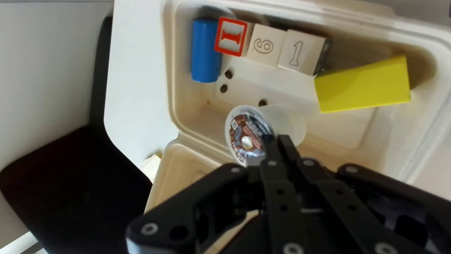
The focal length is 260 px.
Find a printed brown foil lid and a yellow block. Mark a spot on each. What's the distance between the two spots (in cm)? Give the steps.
Printed brown foil lid: at (242, 134), depth ≈ 17.1 cm
Yellow block: at (364, 84), depth ≈ 18.6 cm
Gap across the image ≈ 9.5 cm
Depth gap = 18.6 - 17.1 = 1.5 cm
Total distance = sqrt(gap across the image^2 + depth gap^2) = sqrt(9.5^2 + 1.5^2) = 9.6 cm
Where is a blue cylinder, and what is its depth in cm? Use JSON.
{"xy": [205, 51], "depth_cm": 26.2}
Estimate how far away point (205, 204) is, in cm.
9.9
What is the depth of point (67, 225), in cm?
82.8
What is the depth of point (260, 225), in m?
0.087
